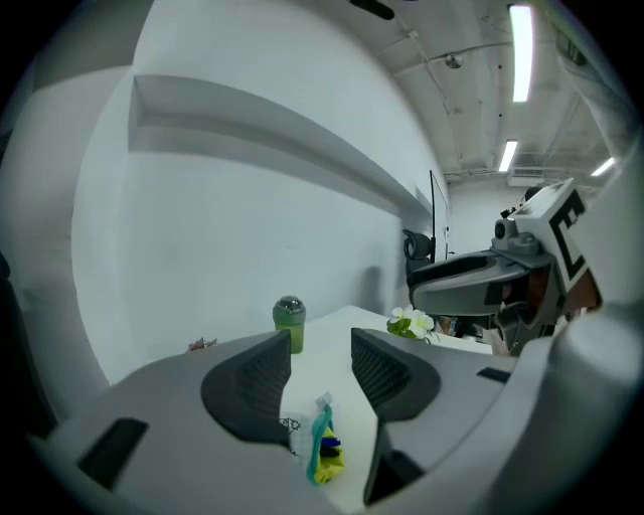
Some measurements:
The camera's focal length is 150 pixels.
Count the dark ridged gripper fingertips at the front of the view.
There are two dark ridged fingertips.

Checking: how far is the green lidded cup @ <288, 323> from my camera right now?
345mm.

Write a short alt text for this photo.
Robot gripper over a white table

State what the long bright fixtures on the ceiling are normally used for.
Lighting the room

